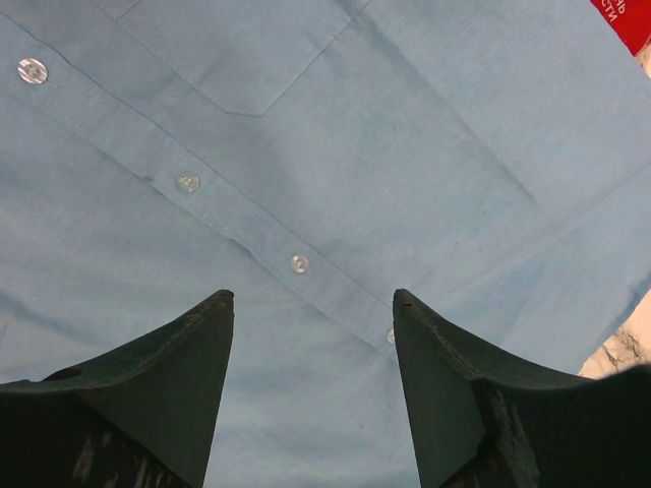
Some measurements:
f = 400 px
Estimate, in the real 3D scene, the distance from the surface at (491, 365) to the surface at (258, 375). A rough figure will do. 221 mm.
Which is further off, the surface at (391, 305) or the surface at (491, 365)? The surface at (391, 305).
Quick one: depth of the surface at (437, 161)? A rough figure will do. 255 mm.
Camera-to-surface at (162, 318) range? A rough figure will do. 248 mm.
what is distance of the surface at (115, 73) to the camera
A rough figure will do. 203 mm.
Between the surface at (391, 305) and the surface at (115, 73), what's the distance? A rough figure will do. 212 mm.
